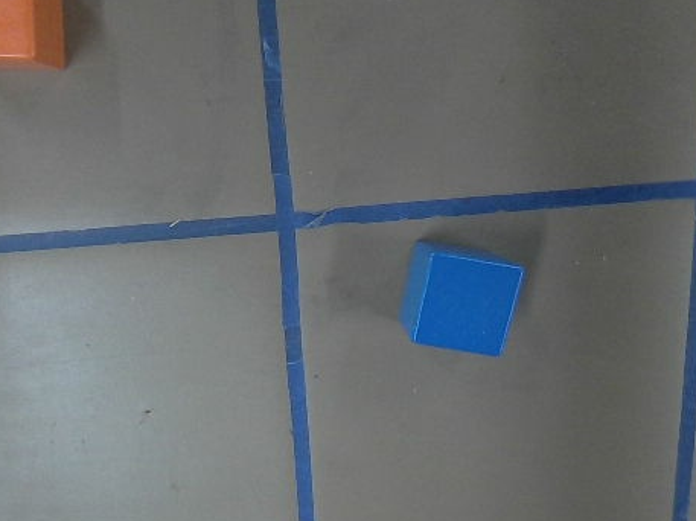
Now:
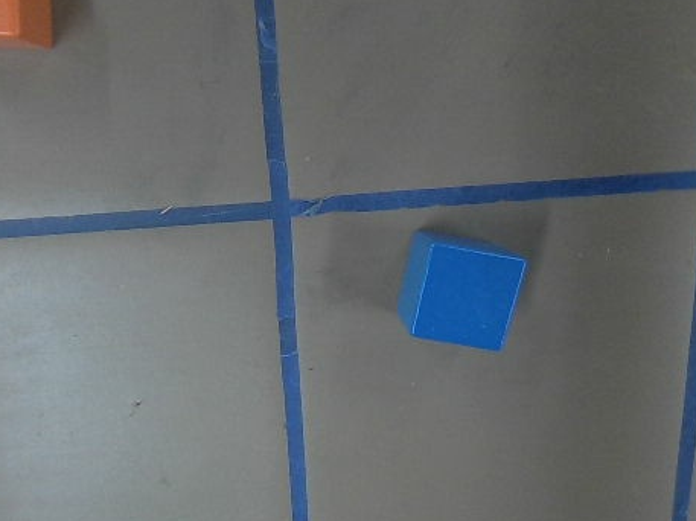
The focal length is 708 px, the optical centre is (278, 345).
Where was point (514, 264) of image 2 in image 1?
[511, 272]
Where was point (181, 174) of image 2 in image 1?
[189, 188]
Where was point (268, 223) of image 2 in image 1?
[274, 235]
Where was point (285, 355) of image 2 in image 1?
[291, 363]
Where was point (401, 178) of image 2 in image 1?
[401, 191]
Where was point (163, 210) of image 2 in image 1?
[172, 224]
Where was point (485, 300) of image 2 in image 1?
[484, 307]
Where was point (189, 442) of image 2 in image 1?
[198, 449]
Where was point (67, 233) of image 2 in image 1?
[79, 247]
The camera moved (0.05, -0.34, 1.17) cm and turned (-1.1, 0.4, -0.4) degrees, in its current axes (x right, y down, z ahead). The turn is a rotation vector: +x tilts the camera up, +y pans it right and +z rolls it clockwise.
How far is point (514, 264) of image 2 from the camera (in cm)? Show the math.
In image 1: (511, 272)
Lens distortion: small
Corrected for the turn = (511, 272) rotated by (1.1, -0.4, 0.4) degrees = (507, 260)
Parallax in x = 507 - 514 = -7 px, too small to triangulate
Estimated depth ≈ 34.8 cm
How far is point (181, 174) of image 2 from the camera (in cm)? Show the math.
In image 1: (189, 188)
Lens distortion: small
Corrected for the turn = (189, 188) rotated by (1.1, -0.4, 0.4) degrees = (185, 173)
Parallax in x = 185 - 181 = 4 px, too small to triangulate
Estimated depth ≈ 38.7 cm
